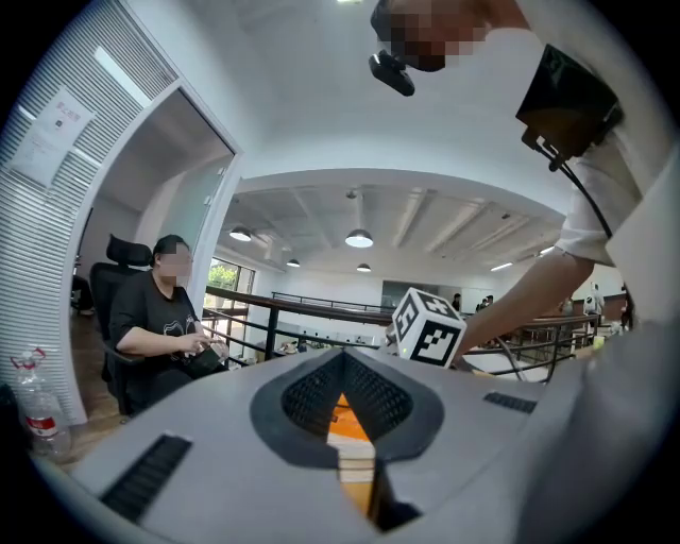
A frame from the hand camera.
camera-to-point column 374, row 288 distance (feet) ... 16.7
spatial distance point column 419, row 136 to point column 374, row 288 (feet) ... 14.5
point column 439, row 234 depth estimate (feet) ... 13.1
